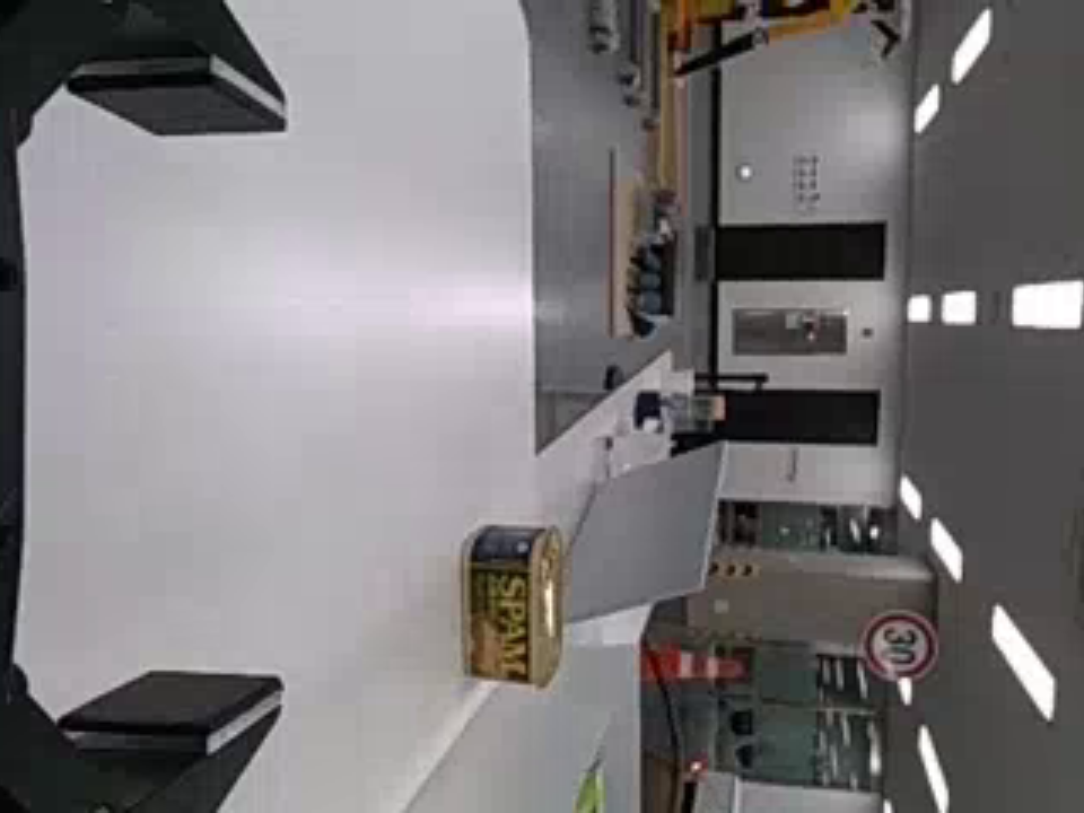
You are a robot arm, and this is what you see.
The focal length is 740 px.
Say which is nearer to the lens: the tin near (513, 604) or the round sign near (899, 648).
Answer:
the tin
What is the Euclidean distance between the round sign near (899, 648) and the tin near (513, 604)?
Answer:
approximately 15.6 ft
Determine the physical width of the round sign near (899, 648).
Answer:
approximately 1.5 ft
